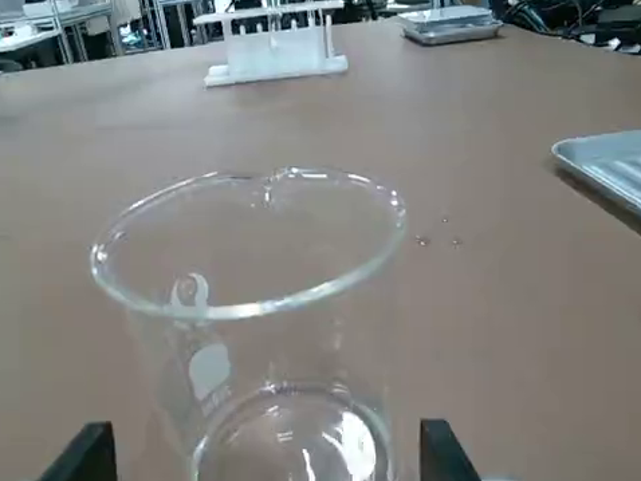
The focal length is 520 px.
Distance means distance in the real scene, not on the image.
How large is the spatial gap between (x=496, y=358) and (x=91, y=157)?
471 millimetres

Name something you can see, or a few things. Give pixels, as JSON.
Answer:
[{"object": "clear glass beaker", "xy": [258, 359]}]

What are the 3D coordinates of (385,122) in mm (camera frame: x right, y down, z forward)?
(67, -122, 539)

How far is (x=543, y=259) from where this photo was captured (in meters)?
0.283

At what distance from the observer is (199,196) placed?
0.159m

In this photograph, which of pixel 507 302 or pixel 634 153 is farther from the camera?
pixel 634 153

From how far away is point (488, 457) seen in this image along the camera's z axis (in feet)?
0.581

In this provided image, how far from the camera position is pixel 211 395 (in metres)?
0.194

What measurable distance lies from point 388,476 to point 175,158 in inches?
15.97

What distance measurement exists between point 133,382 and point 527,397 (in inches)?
6.44

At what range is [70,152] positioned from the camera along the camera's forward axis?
56.4cm

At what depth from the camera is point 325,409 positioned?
0.197 meters

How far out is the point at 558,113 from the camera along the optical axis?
0.508 m

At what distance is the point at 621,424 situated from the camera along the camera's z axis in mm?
185

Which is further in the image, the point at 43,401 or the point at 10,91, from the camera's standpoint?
the point at 10,91

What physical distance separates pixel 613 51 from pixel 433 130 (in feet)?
1.322

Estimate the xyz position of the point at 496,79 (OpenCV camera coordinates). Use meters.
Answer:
(0.218, -0.200, 0.651)

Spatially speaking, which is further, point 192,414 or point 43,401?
point 43,401
